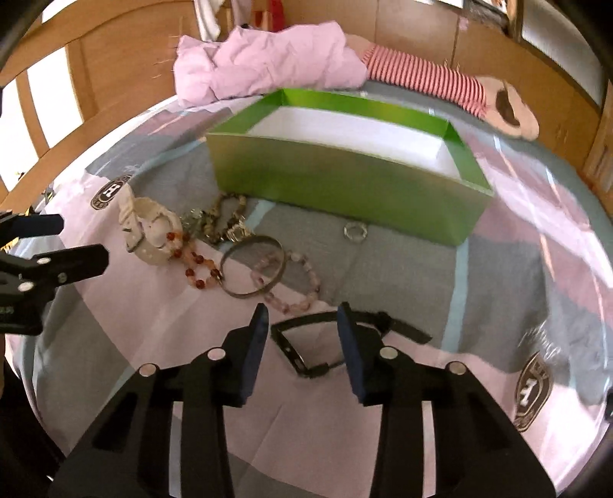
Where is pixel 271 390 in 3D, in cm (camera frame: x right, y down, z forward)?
(-2.0, 9.1, 13.3)

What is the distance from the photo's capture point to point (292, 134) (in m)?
0.354

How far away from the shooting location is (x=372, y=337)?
3.39 inches

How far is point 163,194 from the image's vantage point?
25.6cm

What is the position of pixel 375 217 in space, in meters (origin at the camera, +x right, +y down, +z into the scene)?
(0.069, -0.030, 0.214)

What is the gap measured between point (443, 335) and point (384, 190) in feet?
0.423

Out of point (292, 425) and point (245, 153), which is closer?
point (292, 425)

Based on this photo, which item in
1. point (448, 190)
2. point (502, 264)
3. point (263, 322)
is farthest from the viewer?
point (502, 264)

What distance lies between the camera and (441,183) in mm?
161

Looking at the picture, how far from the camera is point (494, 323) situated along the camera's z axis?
15.1 cm

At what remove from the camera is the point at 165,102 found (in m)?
0.502

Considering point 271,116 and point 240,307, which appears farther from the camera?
point 271,116

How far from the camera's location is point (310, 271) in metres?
0.191

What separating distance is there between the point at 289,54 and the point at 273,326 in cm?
64.5

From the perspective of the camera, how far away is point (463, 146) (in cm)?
22.3

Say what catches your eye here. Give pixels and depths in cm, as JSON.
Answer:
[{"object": "black watch", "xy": [292, 353], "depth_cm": 14.9}, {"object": "green box", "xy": [345, 184], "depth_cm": 19.6}]

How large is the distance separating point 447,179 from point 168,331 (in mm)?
249

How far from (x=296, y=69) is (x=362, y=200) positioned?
1.634ft
